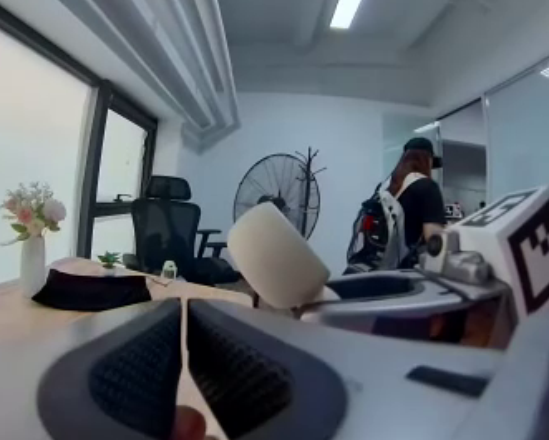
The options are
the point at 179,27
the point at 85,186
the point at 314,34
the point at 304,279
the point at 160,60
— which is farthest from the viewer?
the point at 314,34

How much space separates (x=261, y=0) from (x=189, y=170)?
2251 mm

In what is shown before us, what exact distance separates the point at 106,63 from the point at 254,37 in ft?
8.945

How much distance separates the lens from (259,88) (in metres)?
3.122

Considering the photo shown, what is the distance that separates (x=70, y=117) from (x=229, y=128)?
7.354 feet

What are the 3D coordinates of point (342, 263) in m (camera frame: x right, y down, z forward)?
(0.862, 0.544, 3.344)

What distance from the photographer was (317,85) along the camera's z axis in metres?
3.197

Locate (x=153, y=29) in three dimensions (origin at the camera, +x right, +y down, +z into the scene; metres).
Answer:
(-0.622, -1.101, 1.057)

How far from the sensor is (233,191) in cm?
314.3

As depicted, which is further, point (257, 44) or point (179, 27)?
point (257, 44)

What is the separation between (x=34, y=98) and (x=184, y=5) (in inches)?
38.43

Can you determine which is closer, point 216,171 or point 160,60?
point 160,60

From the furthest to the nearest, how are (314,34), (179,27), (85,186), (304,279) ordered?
(314,34)
(85,186)
(179,27)
(304,279)

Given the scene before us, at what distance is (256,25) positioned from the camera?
9.035 ft

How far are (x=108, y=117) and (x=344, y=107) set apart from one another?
290.8cm

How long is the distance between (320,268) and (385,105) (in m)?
3.814

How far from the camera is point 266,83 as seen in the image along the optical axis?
10.266 ft

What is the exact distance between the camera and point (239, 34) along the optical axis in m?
2.917

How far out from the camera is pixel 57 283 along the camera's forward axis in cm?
57.9

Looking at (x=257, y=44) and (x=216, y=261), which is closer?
(x=216, y=261)

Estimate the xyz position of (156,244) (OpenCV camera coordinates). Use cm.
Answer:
(-78.8, 19.4, 159.8)

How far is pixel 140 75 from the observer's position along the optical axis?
48.49 inches

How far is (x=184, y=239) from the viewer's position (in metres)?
1.732
